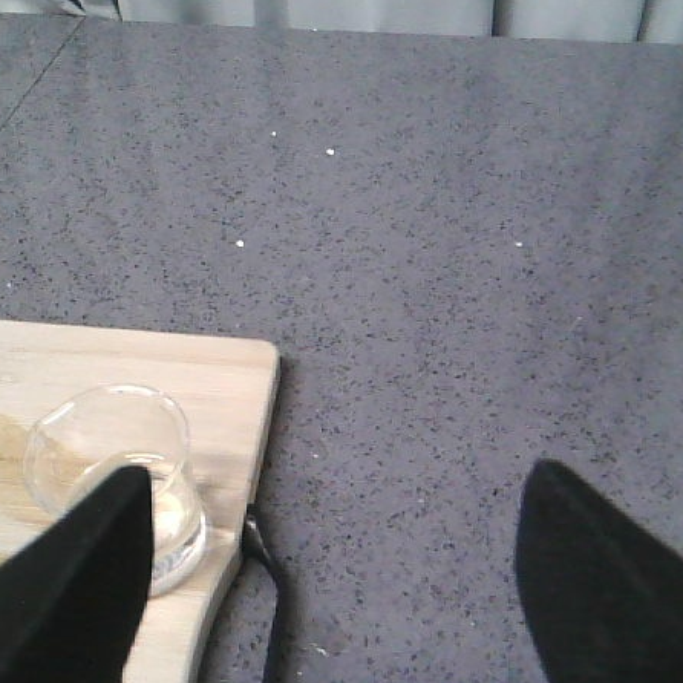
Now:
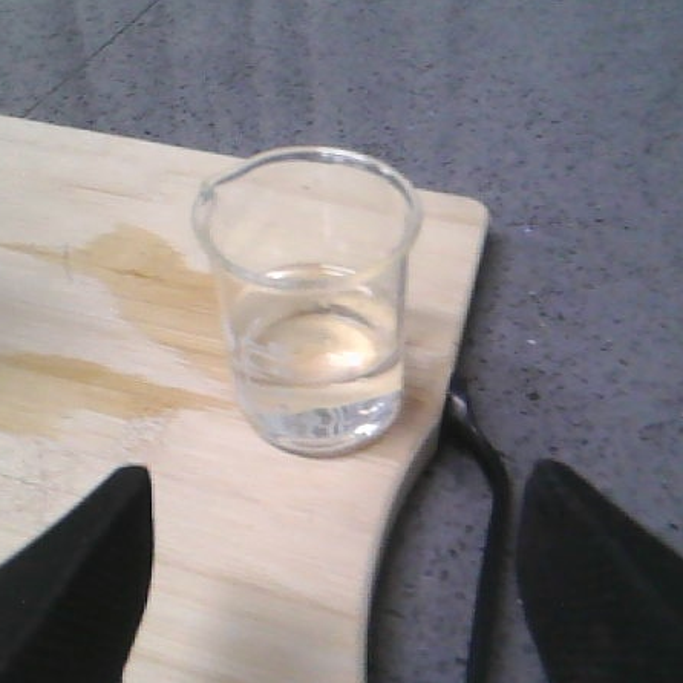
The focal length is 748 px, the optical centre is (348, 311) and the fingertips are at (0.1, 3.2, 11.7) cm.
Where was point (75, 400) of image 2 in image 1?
out of view
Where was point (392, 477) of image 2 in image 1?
[201, 604]
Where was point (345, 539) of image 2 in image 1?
[166, 661]
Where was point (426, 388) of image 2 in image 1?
[227, 524]
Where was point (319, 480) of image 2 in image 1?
[147, 617]
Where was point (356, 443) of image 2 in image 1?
[175, 582]
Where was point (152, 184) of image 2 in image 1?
[0, 364]
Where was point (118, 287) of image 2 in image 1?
out of view
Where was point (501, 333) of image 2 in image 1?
[292, 451]
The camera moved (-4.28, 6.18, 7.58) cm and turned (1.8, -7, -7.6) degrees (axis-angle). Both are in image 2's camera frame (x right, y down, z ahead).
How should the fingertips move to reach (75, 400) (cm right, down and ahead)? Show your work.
Match in image 1: out of view, so can't triangulate
Depth: about 19.8 cm
Right of the camera = (x - centre x) * depth / focal length = (75 - 348) * 19.8 / 748 = -7.2 cm
Down from the camera = (y - centre y) * depth / focal length = (400 - 311) * 19.8 / 748 = 2.4 cm
Offset = (right, down, depth) - fingertips = (-7.2, 2.4, 19.8) - (0.1, 3.2, 11.7) = (-7.3, -0.8, 8.1) cm
Between the fingers? no
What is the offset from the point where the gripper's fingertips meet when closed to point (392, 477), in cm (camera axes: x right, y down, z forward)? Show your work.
Match in image 1: (201, 604)
Lens distortion: small
Corrected for the turn = (201, 604) rotated by (-1.8, 7, 7.6) degrees = (254, 609)
Shift in x = 254 - 392 = -138 px
Pixels from centre = 254 - 348 = -94 px
Depth = (focal length * move right - pixels from centre * move ahead) / shift = (748 * (-4.28) - (-94) * 7.58) / (-138) = (-3201.44 - (-712.52)) / (-138) = -2488.92 / (-138) = 18.0 cm
Right of the camera = (x - centre x) * depth / focal length = (392 - 348) * 18.0 / 748 = 1.1 cm
Down from the camera = (y - centre y) * depth / focal length = (477 - 311) * 18.0 / 748 = 4.0 cm
Offset = (right, down, depth) - fingertips = (1.1, 4.0, 18.0) - (0.1, 3.2, 11.7) = (1.0, 0.8, 6.3) cm
Between the fingers? no
